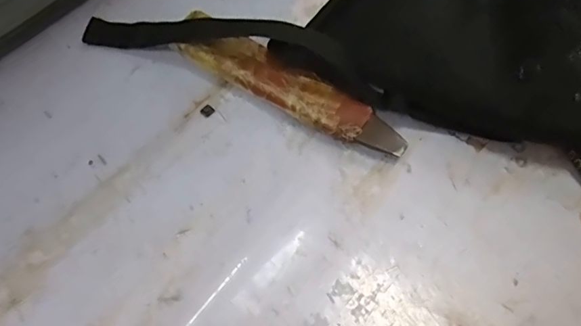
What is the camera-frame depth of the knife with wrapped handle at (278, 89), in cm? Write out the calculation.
Opposite edges: (196, 43), (401, 156)
Real size across the line of sight ≈ 16.7 cm
Size in pixels = √((401 − 196)² + (156 − 43)²) = 234 px
Focal length ≈ 450 px
Depth = focal length × real size / size in pixels = 450 × 16.7 / 234 = 32.1 cm
